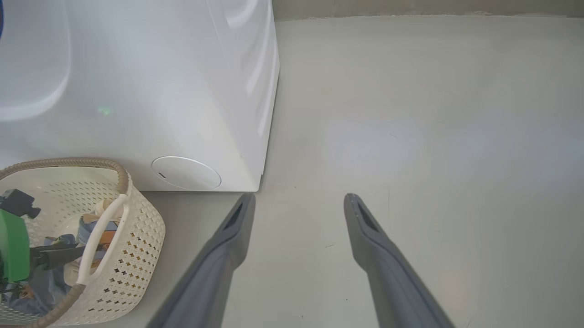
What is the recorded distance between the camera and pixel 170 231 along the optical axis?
38.8 centimetres

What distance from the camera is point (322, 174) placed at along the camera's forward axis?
0.426 m

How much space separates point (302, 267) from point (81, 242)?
32.5 cm

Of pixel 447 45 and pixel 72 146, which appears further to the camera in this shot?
pixel 447 45

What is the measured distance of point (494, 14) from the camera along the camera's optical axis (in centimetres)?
75.3

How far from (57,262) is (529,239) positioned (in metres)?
0.672

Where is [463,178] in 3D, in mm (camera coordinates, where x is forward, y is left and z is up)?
(391, -308, -28)

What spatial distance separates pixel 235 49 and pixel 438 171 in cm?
39.3

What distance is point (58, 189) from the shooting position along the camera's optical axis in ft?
1.224

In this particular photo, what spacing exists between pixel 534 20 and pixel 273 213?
3.573ft

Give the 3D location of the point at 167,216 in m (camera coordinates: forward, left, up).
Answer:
(0.404, 0.221, -0.098)

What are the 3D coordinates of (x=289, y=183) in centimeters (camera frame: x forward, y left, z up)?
(42.2, 0.1, -3.9)

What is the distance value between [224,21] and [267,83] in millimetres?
224

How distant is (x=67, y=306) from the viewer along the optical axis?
20.4cm

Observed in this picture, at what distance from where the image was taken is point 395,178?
0.405 m

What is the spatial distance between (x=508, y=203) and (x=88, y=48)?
586 millimetres

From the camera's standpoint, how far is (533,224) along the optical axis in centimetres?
33.2

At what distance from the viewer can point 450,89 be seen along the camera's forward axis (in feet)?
1.743

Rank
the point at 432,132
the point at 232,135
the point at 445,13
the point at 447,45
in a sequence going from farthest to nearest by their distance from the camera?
1. the point at 445,13
2. the point at 447,45
3. the point at 432,132
4. the point at 232,135

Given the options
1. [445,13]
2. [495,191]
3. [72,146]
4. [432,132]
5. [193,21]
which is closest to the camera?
[193,21]

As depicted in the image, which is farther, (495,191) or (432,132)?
(432,132)

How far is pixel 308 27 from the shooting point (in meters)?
0.788

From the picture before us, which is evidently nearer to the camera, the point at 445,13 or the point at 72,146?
the point at 72,146
